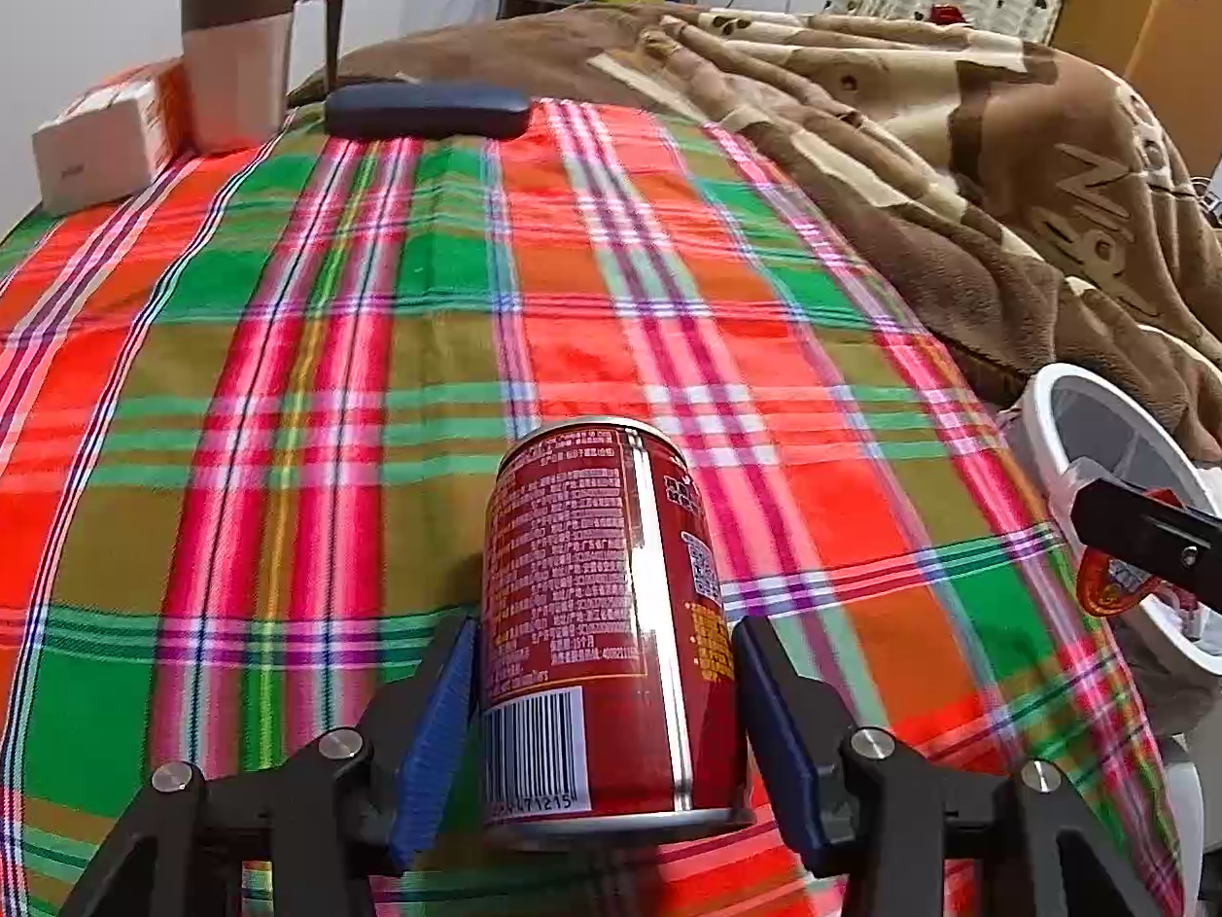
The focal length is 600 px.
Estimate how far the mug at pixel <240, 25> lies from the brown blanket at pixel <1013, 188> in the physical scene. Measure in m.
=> approximately 1.013m
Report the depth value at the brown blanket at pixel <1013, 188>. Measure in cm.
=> approximately 71.5cm
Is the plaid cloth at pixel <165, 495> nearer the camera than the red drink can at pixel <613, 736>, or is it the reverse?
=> the red drink can
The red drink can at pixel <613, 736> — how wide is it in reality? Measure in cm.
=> approximately 4.5cm
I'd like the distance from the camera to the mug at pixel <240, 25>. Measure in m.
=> approximately 0.247m
